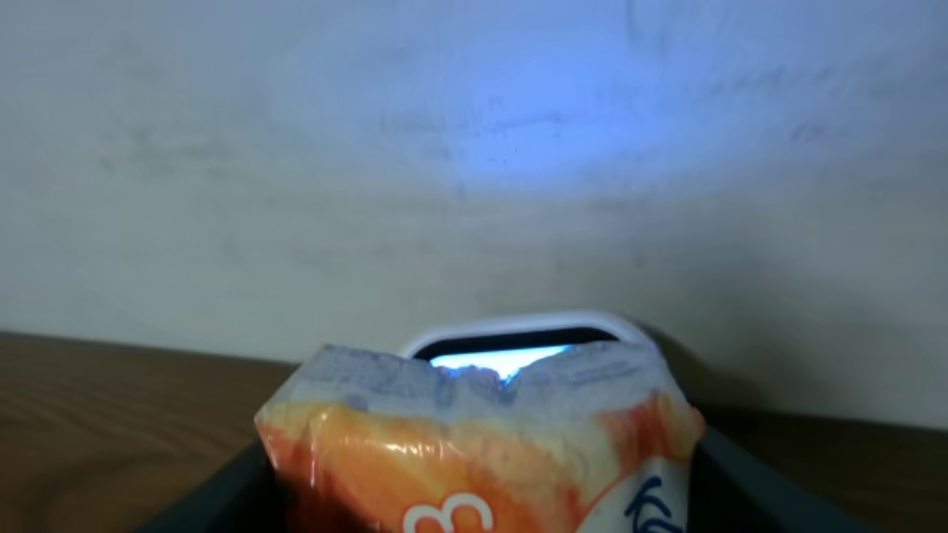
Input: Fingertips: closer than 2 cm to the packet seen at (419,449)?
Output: no
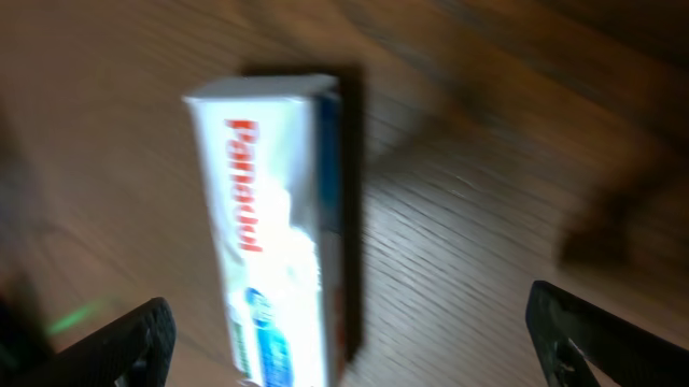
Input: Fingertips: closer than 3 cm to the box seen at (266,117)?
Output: no
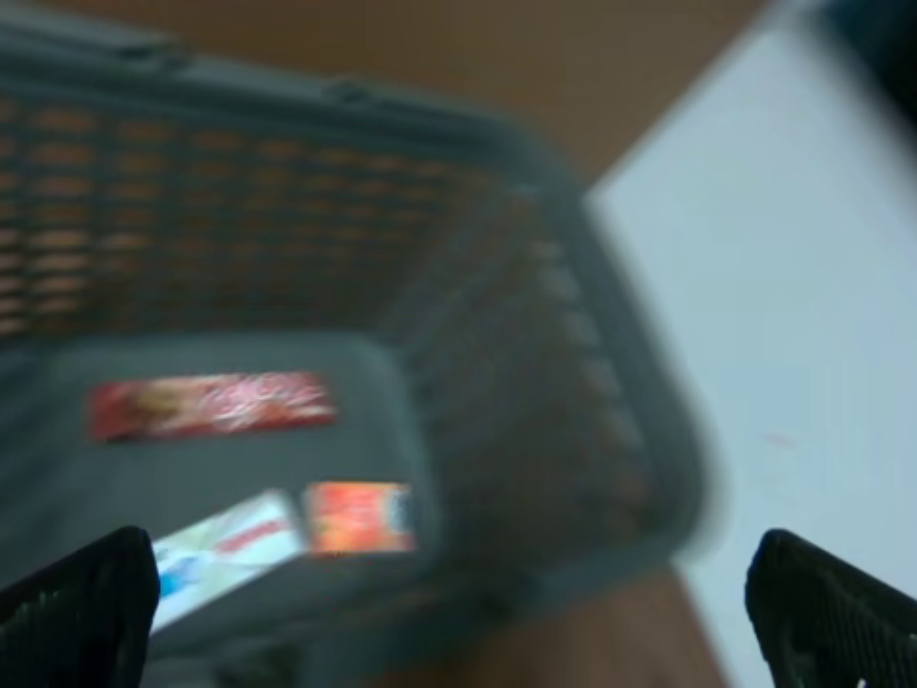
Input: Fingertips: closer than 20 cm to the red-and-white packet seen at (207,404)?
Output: no
